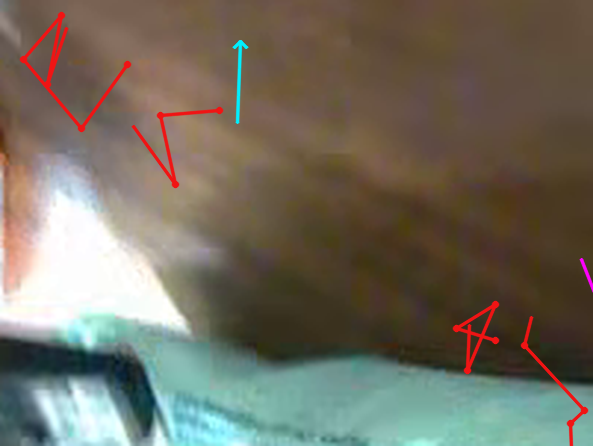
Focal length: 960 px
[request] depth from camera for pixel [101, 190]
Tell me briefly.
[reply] Along the camera's viewing axis, pixel [101, 190] is 15.6 cm out.
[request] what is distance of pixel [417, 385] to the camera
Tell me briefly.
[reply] In camera coordinates, pixel [417, 385] has a depth of 10.0 cm.
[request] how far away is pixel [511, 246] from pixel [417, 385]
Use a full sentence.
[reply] A string stretched from pixel [417, 385] to pixel [511, 246] would measure 1.9 cm.
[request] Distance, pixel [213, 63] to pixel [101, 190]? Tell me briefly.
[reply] Pixel [213, 63] and pixel [101, 190] are 4.9 cm apart.
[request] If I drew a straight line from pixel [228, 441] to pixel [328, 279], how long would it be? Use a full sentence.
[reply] The actual distance between pixel [228, 441] and pixel [328, 279] is close to 2.3 cm.
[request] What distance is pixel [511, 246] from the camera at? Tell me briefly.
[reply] The distance from the camera to pixel [511, 246] is 9.0 cm.
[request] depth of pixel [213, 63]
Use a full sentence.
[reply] As far as I can tell, pixel [213, 63] is 11.4 cm from the camera.
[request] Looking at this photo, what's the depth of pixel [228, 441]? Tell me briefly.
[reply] Measured from the camera, pixel [228, 441] is 11.8 cm away.
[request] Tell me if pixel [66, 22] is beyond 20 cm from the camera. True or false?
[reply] false
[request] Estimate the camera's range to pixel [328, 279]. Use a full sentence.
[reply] The distance between the camera and pixel [328, 279] comes out to 11.9 cm.
